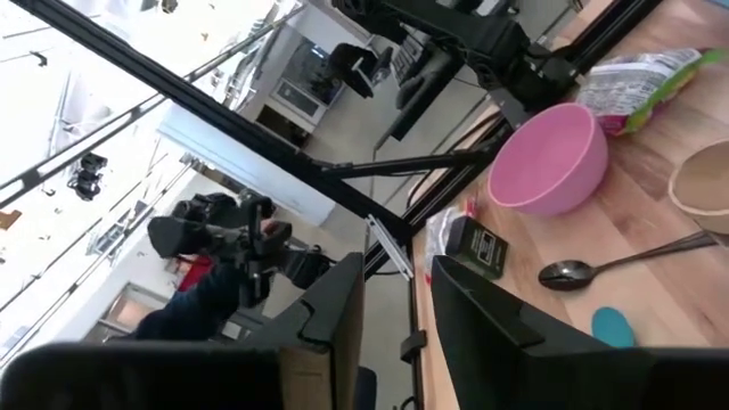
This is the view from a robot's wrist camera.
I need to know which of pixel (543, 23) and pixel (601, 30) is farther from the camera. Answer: Pixel (543, 23)
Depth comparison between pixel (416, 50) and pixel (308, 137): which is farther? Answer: Pixel (308, 137)
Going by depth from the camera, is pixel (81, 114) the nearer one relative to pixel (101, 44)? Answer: No
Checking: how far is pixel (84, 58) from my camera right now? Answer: Approx. 323 cm
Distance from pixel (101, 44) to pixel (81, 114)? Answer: Approx. 355 cm
